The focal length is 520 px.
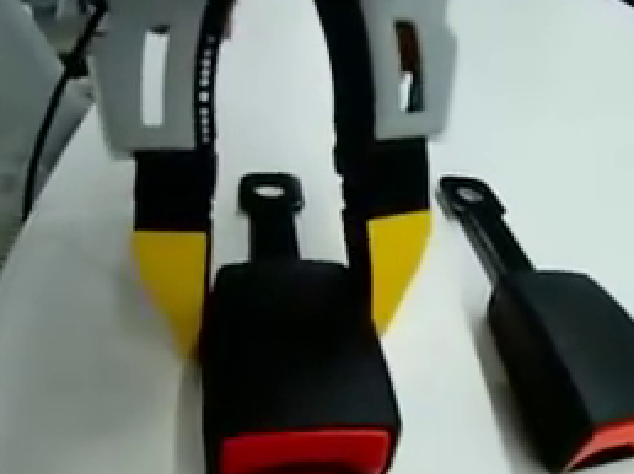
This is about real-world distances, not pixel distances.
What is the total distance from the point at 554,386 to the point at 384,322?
5.8 centimetres

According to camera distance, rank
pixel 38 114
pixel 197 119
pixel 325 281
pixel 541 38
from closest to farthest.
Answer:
1. pixel 197 119
2. pixel 325 281
3. pixel 38 114
4. pixel 541 38

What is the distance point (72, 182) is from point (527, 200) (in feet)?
0.765

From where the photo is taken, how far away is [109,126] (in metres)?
0.131

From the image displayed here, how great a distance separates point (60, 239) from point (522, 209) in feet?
0.725

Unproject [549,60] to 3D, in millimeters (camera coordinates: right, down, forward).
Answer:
(241, -201, 495)

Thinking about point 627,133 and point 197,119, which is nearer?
point 197,119

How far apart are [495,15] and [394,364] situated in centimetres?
59.5

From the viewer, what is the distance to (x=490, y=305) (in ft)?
0.609

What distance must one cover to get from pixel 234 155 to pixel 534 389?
183mm

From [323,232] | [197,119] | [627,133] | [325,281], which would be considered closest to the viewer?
[197,119]

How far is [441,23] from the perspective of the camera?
5.44 inches

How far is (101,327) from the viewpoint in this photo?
0.173 metres

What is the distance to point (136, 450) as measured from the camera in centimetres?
13.8

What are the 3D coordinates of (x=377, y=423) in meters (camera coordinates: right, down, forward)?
(0.015, 0.045, 0.119)

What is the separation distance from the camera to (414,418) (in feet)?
0.509

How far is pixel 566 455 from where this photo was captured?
13.3 centimetres

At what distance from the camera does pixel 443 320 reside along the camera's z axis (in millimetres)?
189

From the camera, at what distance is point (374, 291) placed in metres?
0.160

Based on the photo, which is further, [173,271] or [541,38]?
[541,38]

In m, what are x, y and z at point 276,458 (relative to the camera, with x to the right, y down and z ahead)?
(-0.010, 0.054, 0.119)

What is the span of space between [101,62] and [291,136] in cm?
16.6
